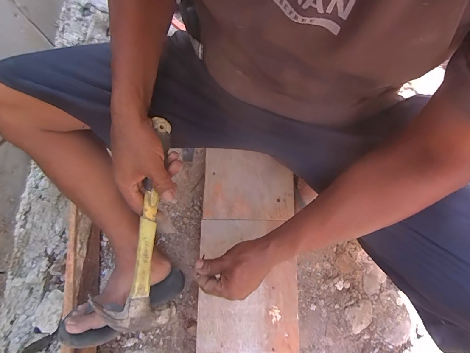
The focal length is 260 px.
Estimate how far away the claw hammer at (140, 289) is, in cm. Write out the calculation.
Opposite edges: (152, 118), (155, 327)
Actual span across the line of sight: about 28.0 cm
Span in the image = sqrt((155 - 152)^2 + (327 - 118)^2) = 209 px
Depth = focal length * actual span / span in the image = 260 * 28.0 / 209 = 34.8 cm
